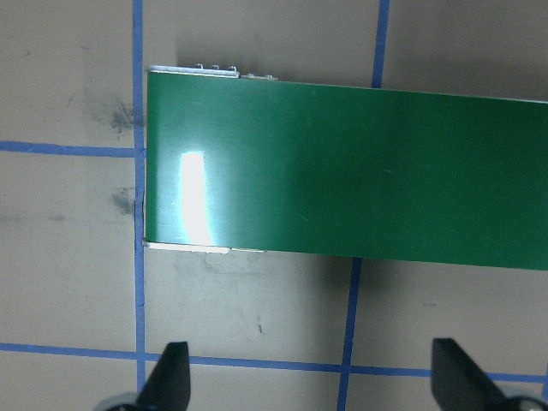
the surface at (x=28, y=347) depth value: 0.460 meters
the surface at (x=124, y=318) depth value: 0.452 meters
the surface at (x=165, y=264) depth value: 0.439 meters
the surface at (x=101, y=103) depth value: 0.406 meters
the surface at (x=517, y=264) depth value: 0.369 meters
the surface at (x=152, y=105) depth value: 0.342 meters
